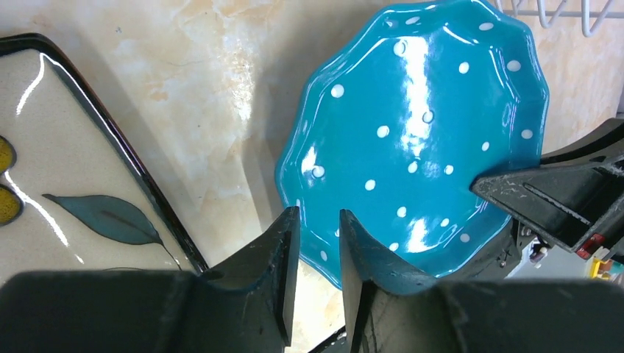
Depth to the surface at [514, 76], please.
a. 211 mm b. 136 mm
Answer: a
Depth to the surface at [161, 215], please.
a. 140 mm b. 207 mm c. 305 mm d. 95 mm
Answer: a
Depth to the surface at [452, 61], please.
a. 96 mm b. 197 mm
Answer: b
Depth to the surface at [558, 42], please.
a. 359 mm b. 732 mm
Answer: a
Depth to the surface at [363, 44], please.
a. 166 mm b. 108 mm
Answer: a
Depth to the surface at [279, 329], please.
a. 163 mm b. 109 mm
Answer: b
